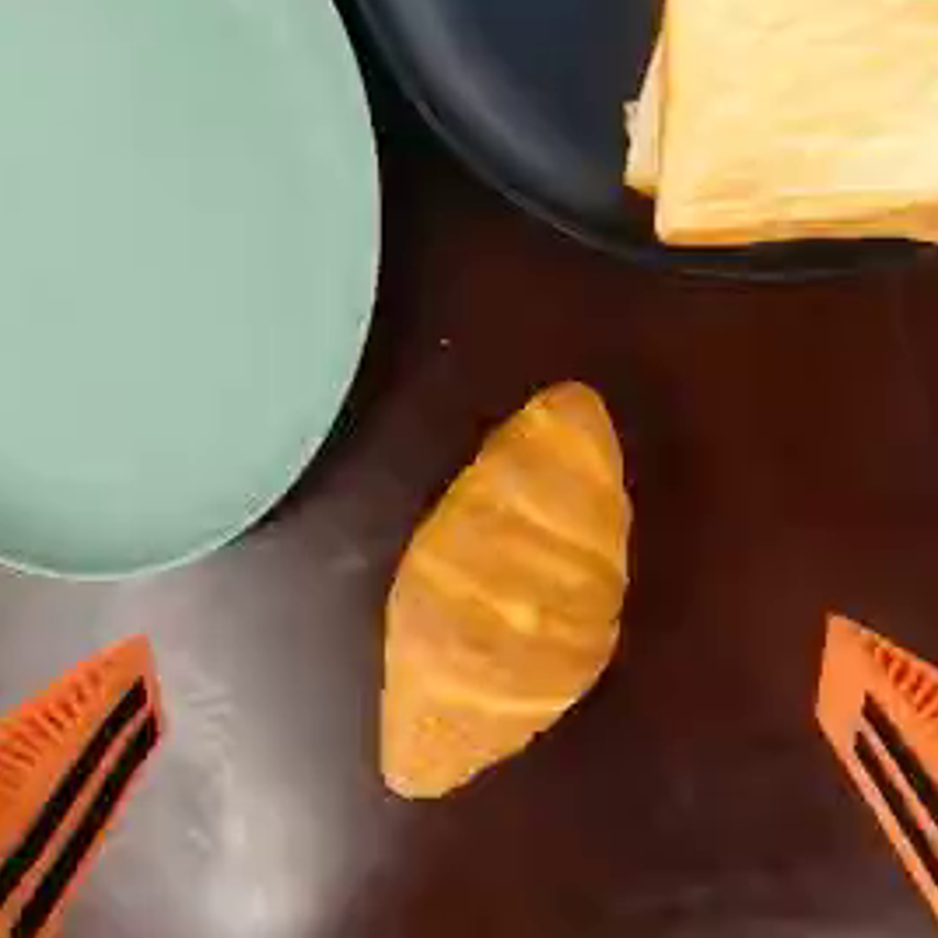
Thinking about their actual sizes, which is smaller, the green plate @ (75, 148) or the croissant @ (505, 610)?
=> the croissant
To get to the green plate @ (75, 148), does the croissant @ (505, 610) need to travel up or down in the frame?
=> up
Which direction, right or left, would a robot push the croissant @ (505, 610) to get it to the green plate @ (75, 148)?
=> left
